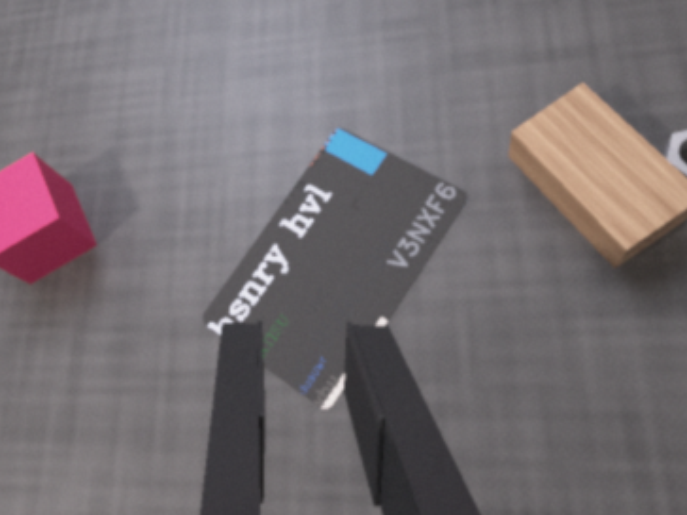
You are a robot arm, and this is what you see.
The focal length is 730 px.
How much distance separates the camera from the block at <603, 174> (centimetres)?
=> I'd estimate 22.8cm.
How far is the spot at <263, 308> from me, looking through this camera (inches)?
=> Approximately 9.8in.
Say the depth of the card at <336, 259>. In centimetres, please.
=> Approximately 25.0cm.
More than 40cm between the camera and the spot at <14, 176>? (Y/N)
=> N
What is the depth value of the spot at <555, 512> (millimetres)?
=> The depth is 219mm.
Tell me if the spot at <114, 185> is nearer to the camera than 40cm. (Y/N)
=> Y
